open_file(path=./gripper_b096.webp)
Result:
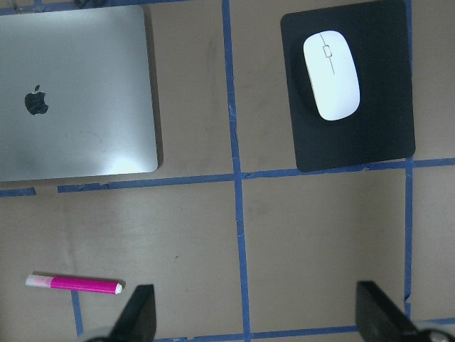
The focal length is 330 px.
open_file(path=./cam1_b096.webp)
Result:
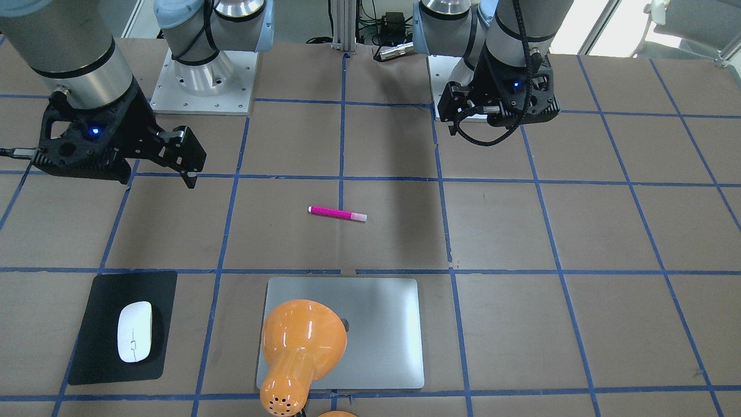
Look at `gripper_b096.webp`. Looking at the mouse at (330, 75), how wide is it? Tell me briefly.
Something like 59 mm.
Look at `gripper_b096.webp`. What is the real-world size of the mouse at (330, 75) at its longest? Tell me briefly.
Estimated 113 mm.
